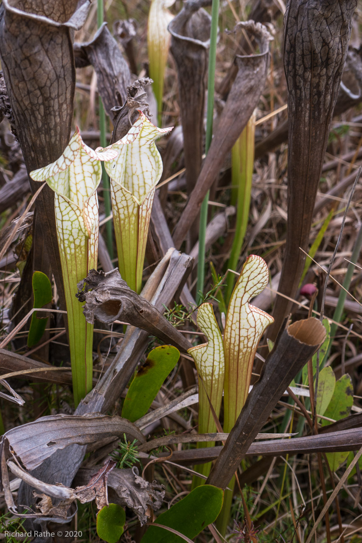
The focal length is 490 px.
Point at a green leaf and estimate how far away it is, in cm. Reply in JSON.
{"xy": [339, 412], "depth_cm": 49.8}
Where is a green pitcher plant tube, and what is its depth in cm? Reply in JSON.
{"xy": [241, 350], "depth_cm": 38.6}
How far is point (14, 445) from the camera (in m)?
0.32
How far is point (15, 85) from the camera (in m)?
0.34
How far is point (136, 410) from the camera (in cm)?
41.7
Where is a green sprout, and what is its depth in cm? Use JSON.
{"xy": [125, 454], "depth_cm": 38.2}
